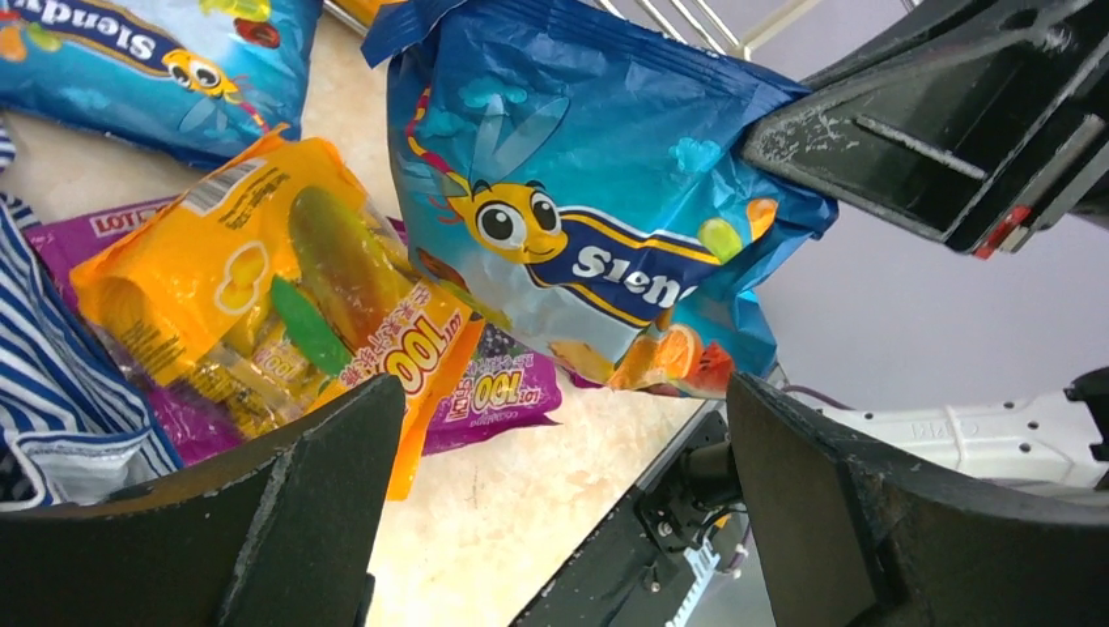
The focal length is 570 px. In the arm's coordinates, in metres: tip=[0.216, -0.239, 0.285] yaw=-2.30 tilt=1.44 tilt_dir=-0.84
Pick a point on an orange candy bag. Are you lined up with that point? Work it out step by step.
Orange candy bag: at (259, 297)
Going straight down, the gripper lands at: (261, 524)
Error right in the picture ≈ -0.053 m
Error up in the picture ≈ 0.082 m
Picture right, in the arm's axes = (cos(yaw), sin(yaw)) = (cos(-2.30), sin(-2.30)) = (-0.666, -0.746)
Picture up, in the arm's axes = (-sin(yaw), cos(yaw)) = (0.746, -0.666)
Move = error right × picture right + error up × picture up = -0.053 × (-0.666, -0.746) + 0.082 × (0.746, -0.666) = (0.096, -0.015) m
Target = tip + move = (0.216, -0.239) + (0.096, -0.015) = (0.312, -0.254) m
Length of the move = √(0.096² + (-0.015)²) = 0.097 m
Lined up (within 0.02 m)? 0.097 ≥ 0.02, so no
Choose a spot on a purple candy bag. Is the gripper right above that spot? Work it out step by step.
Purple candy bag: at (71, 241)
Going straight down, the gripper lands at: (261, 524)
Error right in the picture ≈ -0.130 m
Error up in the picture ≈ 0.105 m
Picture right, in the arm's axes = (cos(yaw), sin(yaw)) = (cos(-2.30), sin(-2.30)) = (-0.666, -0.746)
Picture up, in the arm's axes = (-sin(yaw), cos(yaw)) = (0.746, -0.666)
Move = error right × picture right + error up × picture up = -0.130 × (-0.666, -0.746) + 0.105 × (0.746, -0.666) = (0.165, 0.027) m
Target = tip + move = (0.216, -0.239) + (0.165, 0.027) = (0.381, -0.212) m
Length of the move = √(0.165² + 0.027²) = 0.167 m
Lined up (within 0.02 m)? 0.167 ≥ 0.02, so no
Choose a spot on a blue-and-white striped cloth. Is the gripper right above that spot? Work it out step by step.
Blue-and-white striped cloth: at (86, 447)
Going straight down, the gripper lands at: (261, 524)
Error right in the picture ≈ -0.092 m
Error up in the picture ≈ 0.012 m
Picture right, in the arm's axes = (cos(yaw), sin(yaw)) = (cos(-2.30), sin(-2.30)) = (-0.666, -0.746)
Picture up, in the arm's axes = (-sin(yaw), cos(yaw)) = (0.746, -0.666)
Move = error right × picture right + error up × picture up = -0.092 × (-0.666, -0.746) + 0.012 × (0.746, -0.666) = (0.070, 0.061) m
Target = tip + move = (0.216, -0.239) + (0.070, 0.061) = (0.286, -0.178) m
Length of the move = √(0.070² + 0.061²) = 0.093 m
Lined up (within 0.02 m)? 0.093 ≥ 0.02, so no
